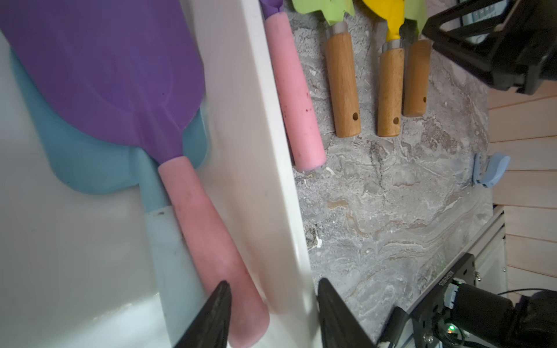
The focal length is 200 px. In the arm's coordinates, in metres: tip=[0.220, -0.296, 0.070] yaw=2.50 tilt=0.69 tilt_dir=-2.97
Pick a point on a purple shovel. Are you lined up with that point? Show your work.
Purple shovel: at (105, 76)
Going straight down, the gripper lands at: (273, 288)
Error right in the image ≈ -0.071 m
Error up in the image ≈ 0.097 m
Image right, in the arm's axes = (cos(yaw), sin(yaw)) = (cos(2.50), sin(2.50)) = (-0.801, 0.598)
Image up, in the arm's axes = (-sin(yaw), cos(yaw)) = (-0.598, -0.801)
Move = error right × image right + error up × image up = -0.071 × (-0.801, 0.598) + 0.097 × (-0.598, -0.801) = (-0.001, -0.120) m
New position = tip + move = (0.220, -0.296) + (-0.001, -0.120) = (0.219, -0.416) m
Length of the move = √((-0.001)² + (-0.120)²) = 0.120 m
Lined up (within 0.02 m)? 0.120 ≥ 0.02, so no
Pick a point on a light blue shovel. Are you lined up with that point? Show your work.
Light blue shovel: at (90, 163)
Going straight down, the gripper lands at: (273, 288)
Error right in the image ≈ -0.077 m
Error up in the image ≈ 0.057 m
Image right, in the arm's axes = (cos(yaw), sin(yaw)) = (cos(2.50), sin(2.50)) = (-0.801, 0.598)
Image up, in the arm's axes = (-sin(yaw), cos(yaw)) = (-0.598, -0.801)
Move = error right × image right + error up × image up = -0.077 × (-0.801, 0.598) + 0.057 × (-0.598, -0.801) = (0.028, -0.092) m
New position = tip + move = (0.220, -0.296) + (0.028, -0.092) = (0.248, -0.388) m
Length of the move = √(0.028² + (-0.092)²) = 0.096 m
Lined up (within 0.02 m)? 0.096 ≥ 0.02, so no
